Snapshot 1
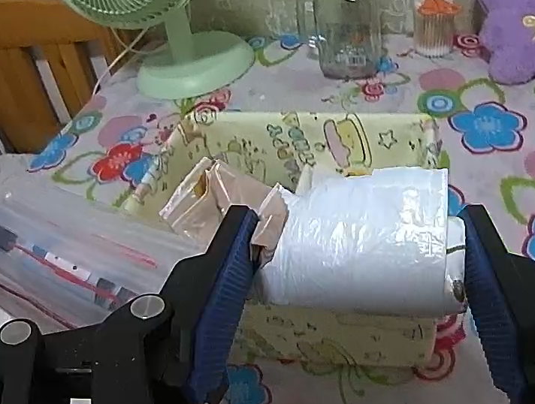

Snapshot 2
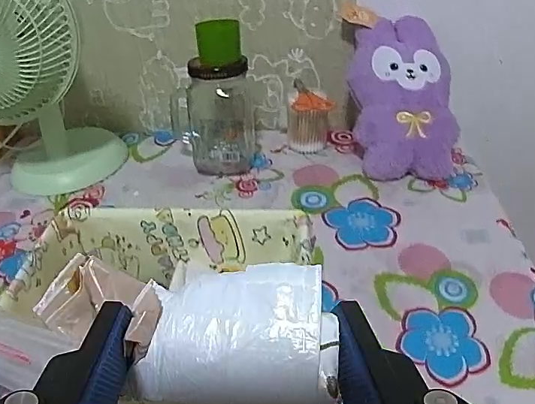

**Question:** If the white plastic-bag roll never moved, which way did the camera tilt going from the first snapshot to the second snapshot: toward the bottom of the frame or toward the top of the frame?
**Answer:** Toward the top of the frame.

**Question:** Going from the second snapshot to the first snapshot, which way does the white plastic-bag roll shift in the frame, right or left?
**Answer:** Right.

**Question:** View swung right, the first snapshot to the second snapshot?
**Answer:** Yes.

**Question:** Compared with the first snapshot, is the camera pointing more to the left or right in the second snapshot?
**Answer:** Right.

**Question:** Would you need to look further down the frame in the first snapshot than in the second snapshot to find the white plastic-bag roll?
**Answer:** No.

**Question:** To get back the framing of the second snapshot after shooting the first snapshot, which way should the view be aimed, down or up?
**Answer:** Up.

